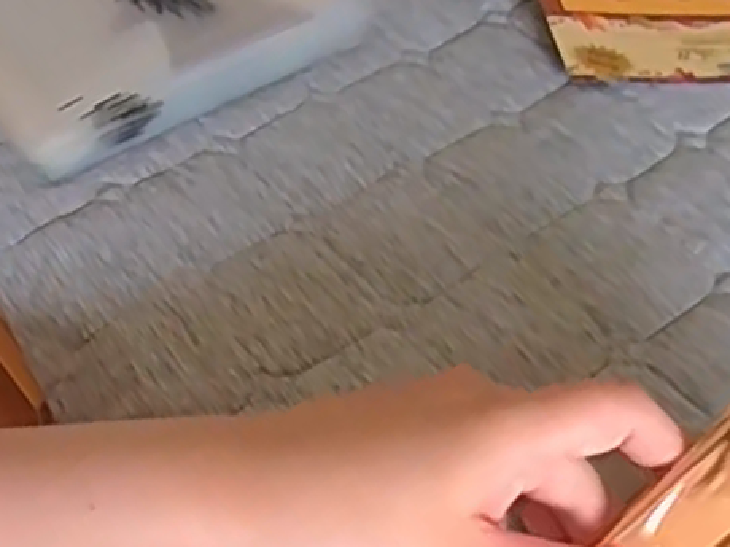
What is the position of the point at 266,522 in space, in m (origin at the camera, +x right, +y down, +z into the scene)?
(-0.031, 0.075, 0.291)

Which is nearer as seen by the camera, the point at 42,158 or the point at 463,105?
the point at 42,158

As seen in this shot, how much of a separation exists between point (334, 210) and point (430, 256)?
49 mm

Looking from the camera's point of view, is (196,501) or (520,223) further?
(520,223)

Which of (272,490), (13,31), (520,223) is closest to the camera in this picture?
(272,490)

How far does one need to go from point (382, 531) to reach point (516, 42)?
338mm

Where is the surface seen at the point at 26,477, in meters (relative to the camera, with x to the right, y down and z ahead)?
(-0.114, 0.069, 0.309)

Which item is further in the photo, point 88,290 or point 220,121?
point 220,121

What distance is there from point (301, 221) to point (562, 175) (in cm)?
12.7

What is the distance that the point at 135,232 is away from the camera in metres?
0.420

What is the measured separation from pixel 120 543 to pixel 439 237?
20.6 cm

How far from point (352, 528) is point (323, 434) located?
29 mm

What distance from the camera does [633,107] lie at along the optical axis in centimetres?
51.4

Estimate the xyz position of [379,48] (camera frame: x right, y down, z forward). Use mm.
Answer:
(6, -125, 530)

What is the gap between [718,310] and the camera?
435 mm

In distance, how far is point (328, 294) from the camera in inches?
16.25

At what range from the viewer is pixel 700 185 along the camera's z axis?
0.482 metres

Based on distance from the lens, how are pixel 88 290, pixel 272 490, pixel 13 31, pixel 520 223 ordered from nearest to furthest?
pixel 272 490 → pixel 88 290 → pixel 520 223 → pixel 13 31

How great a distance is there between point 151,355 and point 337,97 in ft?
0.620

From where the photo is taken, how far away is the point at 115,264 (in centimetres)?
40.9

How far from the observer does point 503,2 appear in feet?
1.877

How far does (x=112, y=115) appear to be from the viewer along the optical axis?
455mm

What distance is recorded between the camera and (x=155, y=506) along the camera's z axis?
0.974 feet
